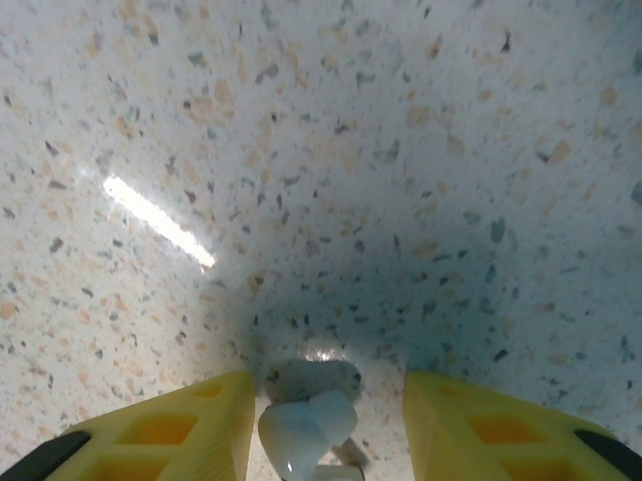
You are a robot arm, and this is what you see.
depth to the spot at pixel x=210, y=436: 6 cm
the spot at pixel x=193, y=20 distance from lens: 7 cm
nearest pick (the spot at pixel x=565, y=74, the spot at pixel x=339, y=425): the spot at pixel x=565, y=74
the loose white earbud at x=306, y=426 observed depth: 9 cm
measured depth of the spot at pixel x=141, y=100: 8 cm
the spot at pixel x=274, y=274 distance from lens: 9 cm
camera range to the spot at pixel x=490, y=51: 7 cm
